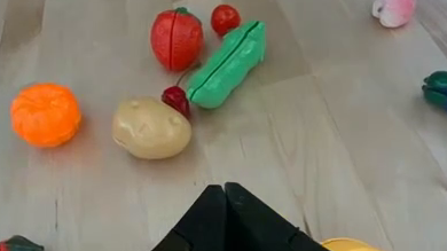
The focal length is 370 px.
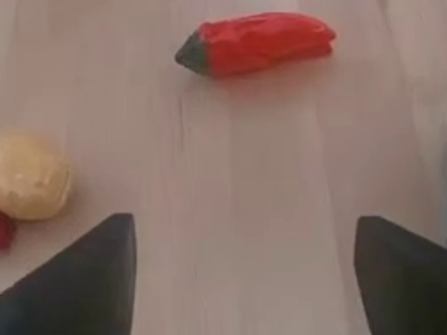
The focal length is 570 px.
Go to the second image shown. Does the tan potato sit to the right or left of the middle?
Left
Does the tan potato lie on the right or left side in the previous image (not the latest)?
Left
